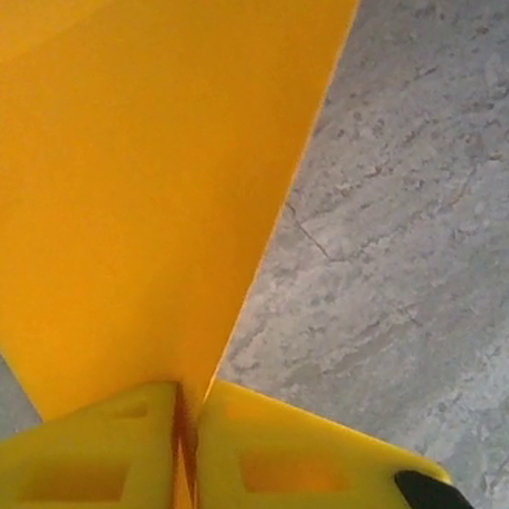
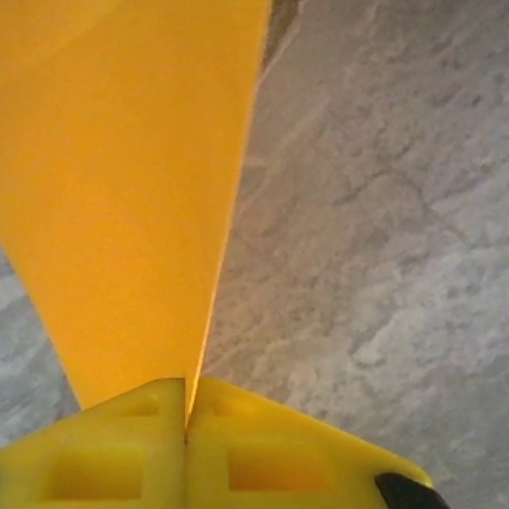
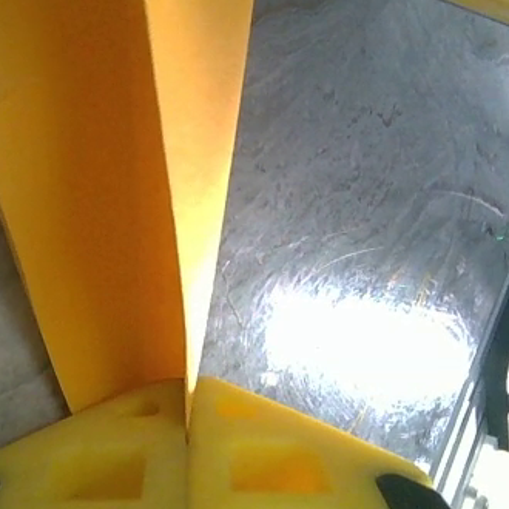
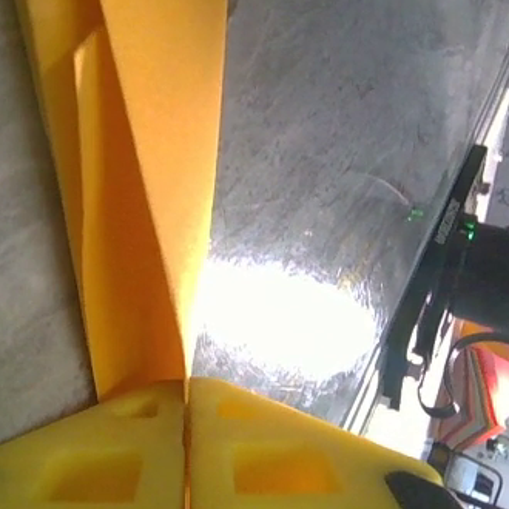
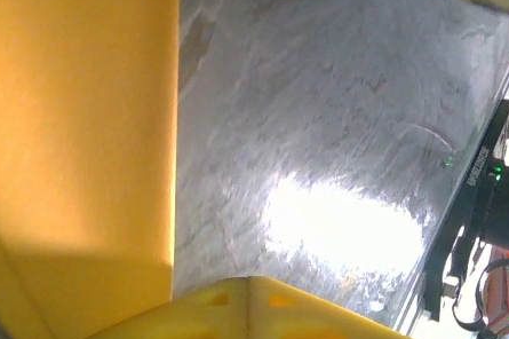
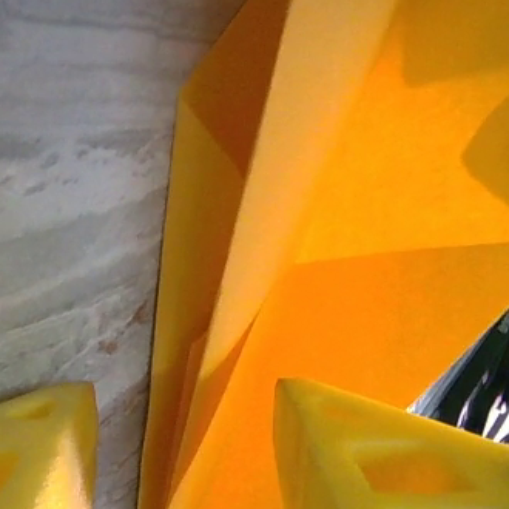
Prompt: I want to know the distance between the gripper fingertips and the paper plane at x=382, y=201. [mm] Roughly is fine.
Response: ~57 mm.

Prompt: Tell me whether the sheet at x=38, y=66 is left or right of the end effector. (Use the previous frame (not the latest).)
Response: Left.

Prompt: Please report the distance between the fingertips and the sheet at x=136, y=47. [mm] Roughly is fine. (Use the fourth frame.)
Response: ~56 mm.

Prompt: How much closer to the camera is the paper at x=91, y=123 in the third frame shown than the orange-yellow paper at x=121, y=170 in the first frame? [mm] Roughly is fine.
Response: 29 mm.

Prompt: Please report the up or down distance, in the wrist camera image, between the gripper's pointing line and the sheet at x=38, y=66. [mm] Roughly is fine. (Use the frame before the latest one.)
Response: 56 mm up.

